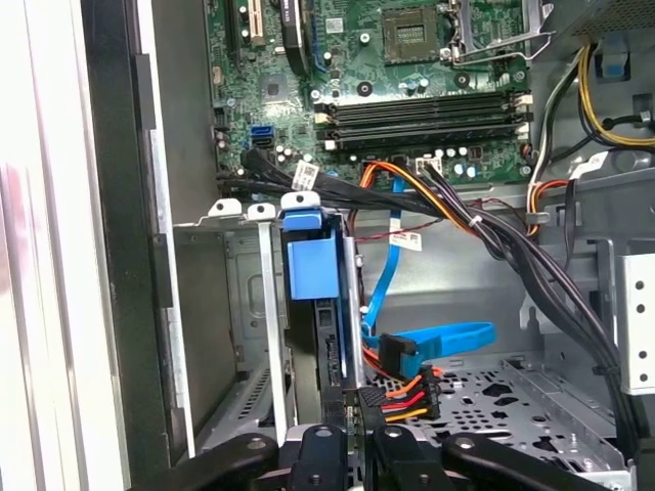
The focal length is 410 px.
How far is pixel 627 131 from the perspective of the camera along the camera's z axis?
0.315 m

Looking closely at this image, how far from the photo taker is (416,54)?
30.9 centimetres

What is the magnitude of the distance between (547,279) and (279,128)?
21.5 cm

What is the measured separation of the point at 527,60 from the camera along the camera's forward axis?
0.310 metres

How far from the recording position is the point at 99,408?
0.355 meters

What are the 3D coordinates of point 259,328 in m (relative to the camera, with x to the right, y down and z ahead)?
(-0.055, 0.066, 0.340)

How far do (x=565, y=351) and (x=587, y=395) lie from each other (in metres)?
0.036

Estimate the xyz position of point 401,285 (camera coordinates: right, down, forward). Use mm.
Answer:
(64, 30, 337)

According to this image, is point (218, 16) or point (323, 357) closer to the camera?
point (323, 357)

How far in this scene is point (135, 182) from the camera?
0.545 feet

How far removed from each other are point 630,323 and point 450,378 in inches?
6.43

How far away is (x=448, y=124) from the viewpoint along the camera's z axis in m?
0.304

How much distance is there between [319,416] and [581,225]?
0.650 feet

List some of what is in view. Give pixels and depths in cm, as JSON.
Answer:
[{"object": "blue ribbon", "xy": [450, 335], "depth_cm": 17.5}, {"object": "disk", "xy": [310, 267], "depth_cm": 18.1}]

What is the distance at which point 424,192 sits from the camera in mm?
264

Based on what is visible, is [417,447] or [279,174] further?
[279,174]

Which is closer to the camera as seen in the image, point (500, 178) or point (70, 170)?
point (500, 178)

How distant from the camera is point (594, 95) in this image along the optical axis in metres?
0.315
